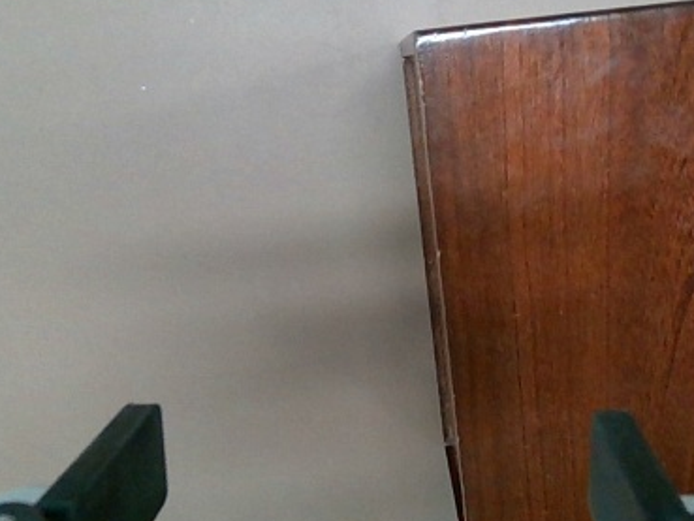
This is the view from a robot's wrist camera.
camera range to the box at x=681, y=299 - 14.7 in.
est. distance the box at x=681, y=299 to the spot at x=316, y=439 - 13.6 in.
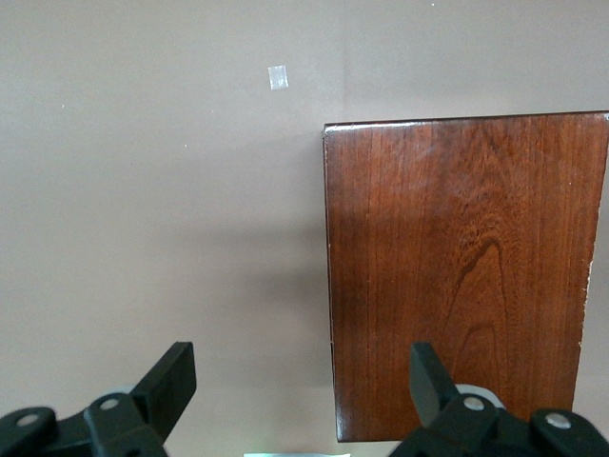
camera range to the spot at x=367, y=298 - 14.3 in.
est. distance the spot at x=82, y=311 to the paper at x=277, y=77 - 18.9 in.
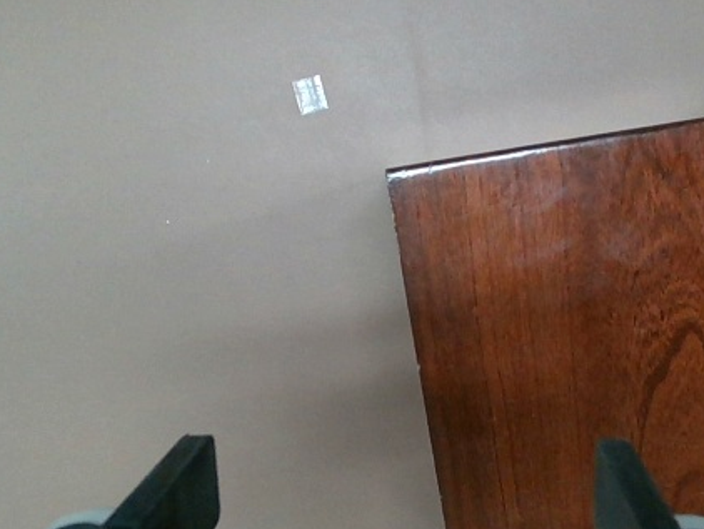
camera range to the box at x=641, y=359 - 13.9 in.
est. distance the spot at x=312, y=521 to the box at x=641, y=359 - 14.3 in.
